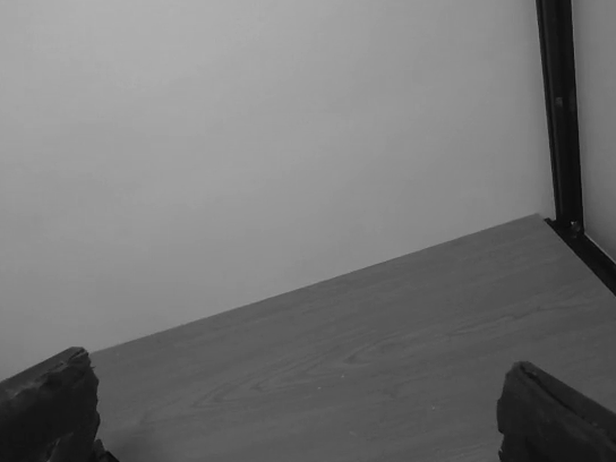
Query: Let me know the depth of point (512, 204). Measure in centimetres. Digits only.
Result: 73.9
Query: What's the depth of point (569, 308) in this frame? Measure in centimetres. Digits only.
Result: 56.2
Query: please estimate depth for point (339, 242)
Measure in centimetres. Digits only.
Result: 77.2
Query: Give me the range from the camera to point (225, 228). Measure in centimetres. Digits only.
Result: 74.9
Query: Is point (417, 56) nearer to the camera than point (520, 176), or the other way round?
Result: point (417, 56)
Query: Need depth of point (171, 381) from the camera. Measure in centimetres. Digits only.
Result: 71.7
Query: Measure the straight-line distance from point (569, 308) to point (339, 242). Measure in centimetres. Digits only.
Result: 35.3
